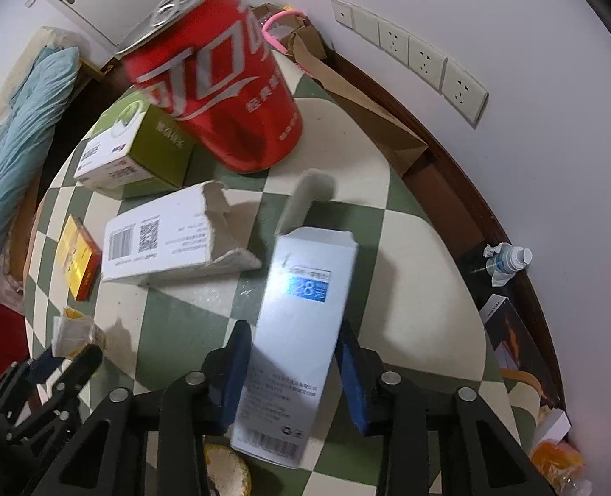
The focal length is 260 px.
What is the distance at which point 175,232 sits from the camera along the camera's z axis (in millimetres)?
130

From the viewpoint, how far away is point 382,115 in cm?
43.9

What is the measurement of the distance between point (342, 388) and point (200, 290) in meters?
0.105

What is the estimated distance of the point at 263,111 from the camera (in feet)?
0.392

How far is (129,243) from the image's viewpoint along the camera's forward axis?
0.456 ft

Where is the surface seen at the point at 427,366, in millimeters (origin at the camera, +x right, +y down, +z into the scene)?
(65, 61, 117)

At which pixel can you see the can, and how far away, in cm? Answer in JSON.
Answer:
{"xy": [218, 88], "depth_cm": 9.3}

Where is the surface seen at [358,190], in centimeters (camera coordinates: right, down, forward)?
(3.1, -3.3, 14.8)

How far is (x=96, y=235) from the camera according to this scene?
205 mm

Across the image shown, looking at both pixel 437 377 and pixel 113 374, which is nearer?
pixel 437 377

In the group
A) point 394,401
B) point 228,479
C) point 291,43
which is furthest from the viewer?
point 291,43

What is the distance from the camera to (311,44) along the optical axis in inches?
23.41

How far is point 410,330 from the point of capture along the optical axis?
0.406 ft

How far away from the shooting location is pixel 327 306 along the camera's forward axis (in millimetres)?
100

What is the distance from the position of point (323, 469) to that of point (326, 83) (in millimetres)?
532

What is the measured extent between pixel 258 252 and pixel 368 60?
0.642m

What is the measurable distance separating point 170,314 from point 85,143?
33.4cm

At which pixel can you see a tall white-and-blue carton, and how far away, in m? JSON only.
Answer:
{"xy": [298, 334], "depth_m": 0.099}

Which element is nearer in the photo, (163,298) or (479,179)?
(163,298)
